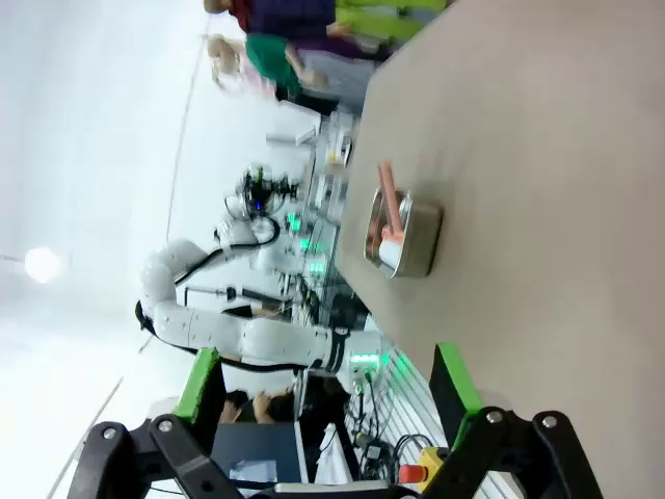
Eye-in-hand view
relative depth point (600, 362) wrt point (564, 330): -4.5 cm
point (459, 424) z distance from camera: 10.5 cm
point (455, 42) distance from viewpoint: 53.0 cm
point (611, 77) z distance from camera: 22.7 cm
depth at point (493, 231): 39.6 cm
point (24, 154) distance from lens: 357.9 cm
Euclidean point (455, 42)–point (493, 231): 35.3 cm
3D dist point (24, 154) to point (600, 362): 557.6 cm
